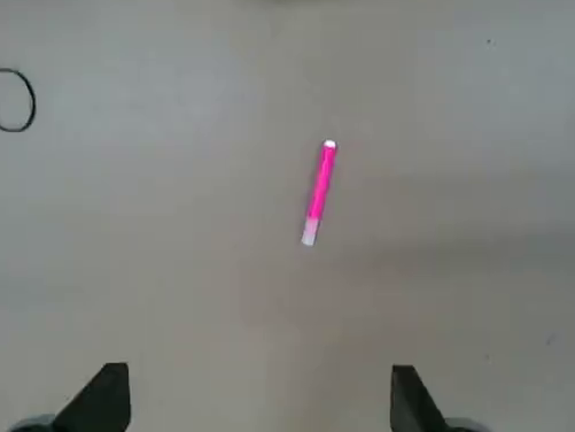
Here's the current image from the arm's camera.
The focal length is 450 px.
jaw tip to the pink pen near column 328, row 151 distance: 16.5 inches
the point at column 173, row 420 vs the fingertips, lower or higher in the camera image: lower
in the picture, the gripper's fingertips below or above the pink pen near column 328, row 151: below
